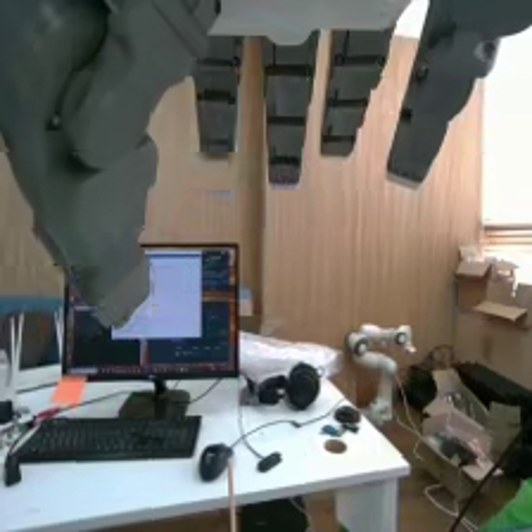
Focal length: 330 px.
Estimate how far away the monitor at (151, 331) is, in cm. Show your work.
True span: about 52.2 cm
Edges: (65, 331), (236, 331)
Apparent span = 236 - 65 = 171 px
Distance from the camera = focal length * true span / apparent span = 330 * 52.2 / 171 = 100.7 cm
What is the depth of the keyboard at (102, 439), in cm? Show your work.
True span: about 43.2 cm
Edges: (27, 440), (195, 438)
Apparent span = sqrt((195 - 27)^2 + (440 - 438)^2) = 168 px
Distance from the camera = focal length * true span / apparent span = 330 * 43.2 / 168 = 84.9 cm
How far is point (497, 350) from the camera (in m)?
2.625
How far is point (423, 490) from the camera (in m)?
1.985
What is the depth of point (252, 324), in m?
2.500
